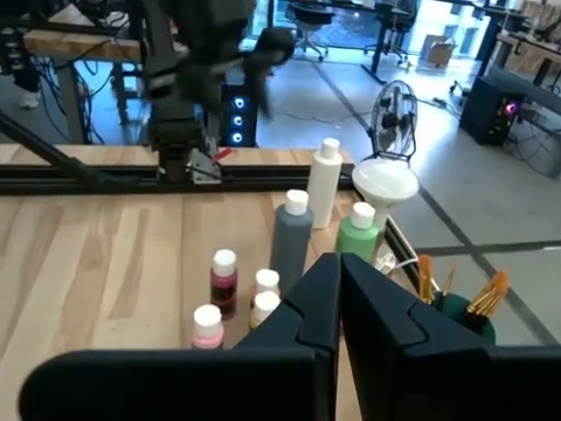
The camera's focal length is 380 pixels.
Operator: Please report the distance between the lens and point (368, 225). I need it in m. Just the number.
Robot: 0.460
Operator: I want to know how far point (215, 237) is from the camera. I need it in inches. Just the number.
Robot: 25.2
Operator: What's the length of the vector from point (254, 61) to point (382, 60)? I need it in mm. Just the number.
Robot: 5219
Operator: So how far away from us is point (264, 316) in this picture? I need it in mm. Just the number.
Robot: 411
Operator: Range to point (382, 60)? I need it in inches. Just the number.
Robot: 200.4
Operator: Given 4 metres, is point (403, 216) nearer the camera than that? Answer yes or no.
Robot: yes
